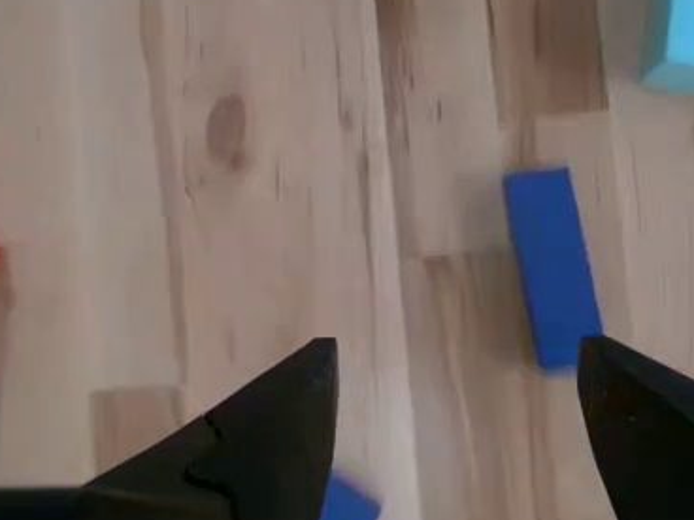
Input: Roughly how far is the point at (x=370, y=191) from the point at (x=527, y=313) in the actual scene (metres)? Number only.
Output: 0.079
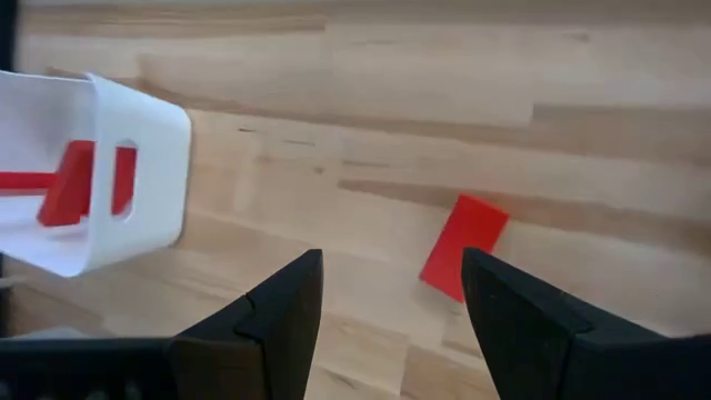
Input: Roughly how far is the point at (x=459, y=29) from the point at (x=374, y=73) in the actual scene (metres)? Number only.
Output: 0.062
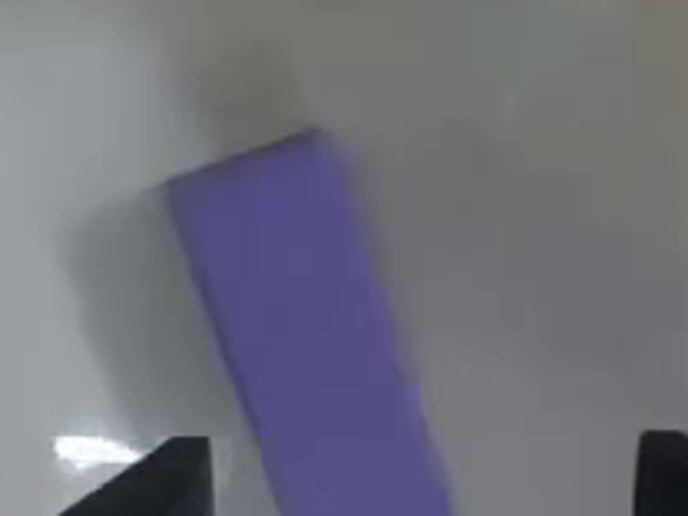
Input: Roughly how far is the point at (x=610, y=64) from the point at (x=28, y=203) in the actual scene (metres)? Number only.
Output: 0.095
